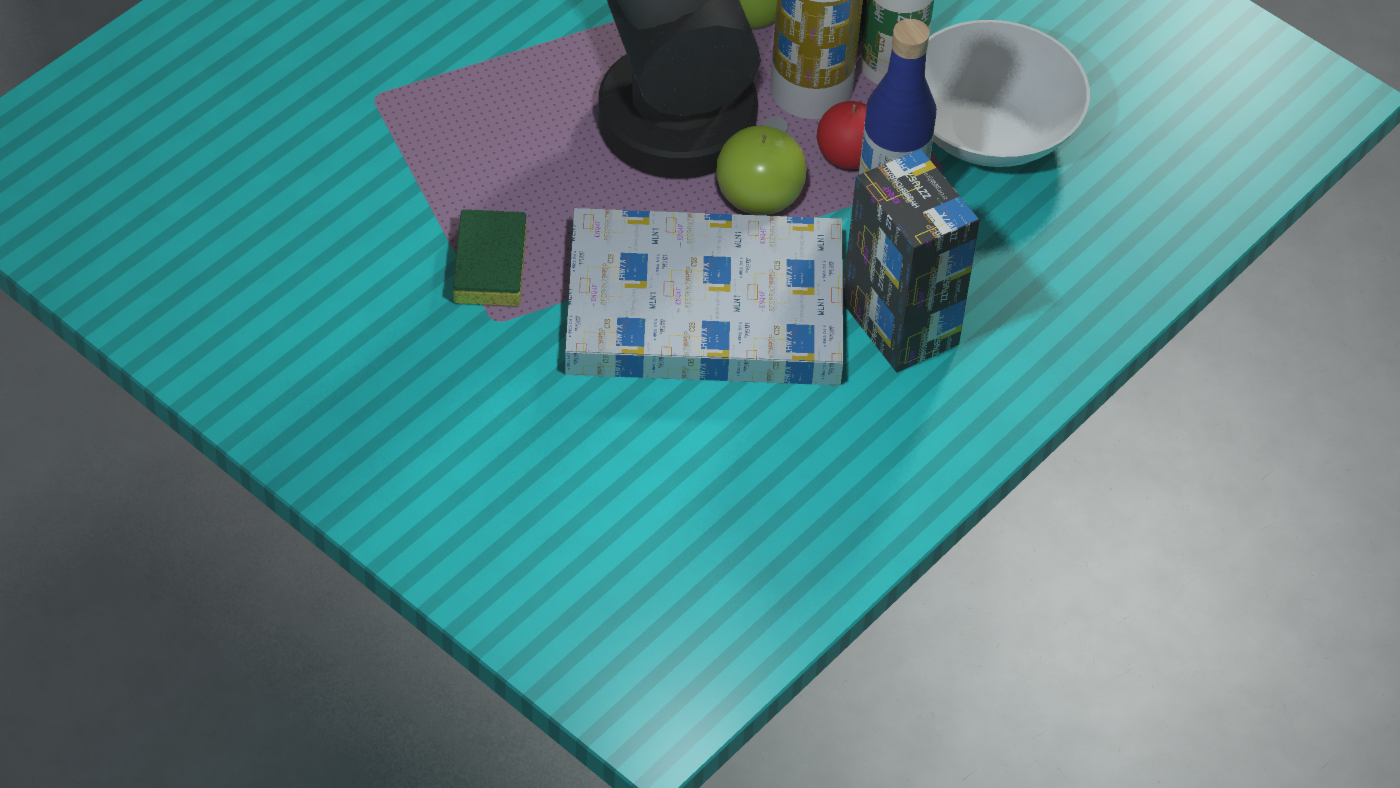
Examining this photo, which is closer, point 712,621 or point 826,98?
point 712,621

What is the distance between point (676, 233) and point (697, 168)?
9.4cm

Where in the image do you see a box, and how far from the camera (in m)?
(909, 259), 2.511 m

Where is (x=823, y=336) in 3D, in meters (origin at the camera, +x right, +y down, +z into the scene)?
(0.105, -0.049, 2.607)

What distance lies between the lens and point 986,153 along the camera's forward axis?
2710mm

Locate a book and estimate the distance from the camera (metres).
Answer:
[705,297], 2.629 metres

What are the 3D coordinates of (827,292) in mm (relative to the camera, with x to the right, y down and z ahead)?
(109, -87, 2637)

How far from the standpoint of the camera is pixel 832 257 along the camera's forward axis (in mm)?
2661

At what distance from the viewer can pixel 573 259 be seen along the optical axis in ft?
8.692

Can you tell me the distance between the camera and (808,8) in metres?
2.692

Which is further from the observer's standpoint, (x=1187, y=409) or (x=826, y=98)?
(x=1187, y=409)

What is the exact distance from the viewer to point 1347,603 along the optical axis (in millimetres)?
3552

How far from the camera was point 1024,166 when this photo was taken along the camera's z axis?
9.108 feet

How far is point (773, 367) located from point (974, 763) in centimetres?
94.6

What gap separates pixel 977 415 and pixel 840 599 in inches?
8.87

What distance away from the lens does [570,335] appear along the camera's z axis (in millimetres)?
2598

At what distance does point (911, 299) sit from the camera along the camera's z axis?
2551 mm

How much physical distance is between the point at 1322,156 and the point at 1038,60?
27.2 cm

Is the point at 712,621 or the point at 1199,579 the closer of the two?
the point at 712,621
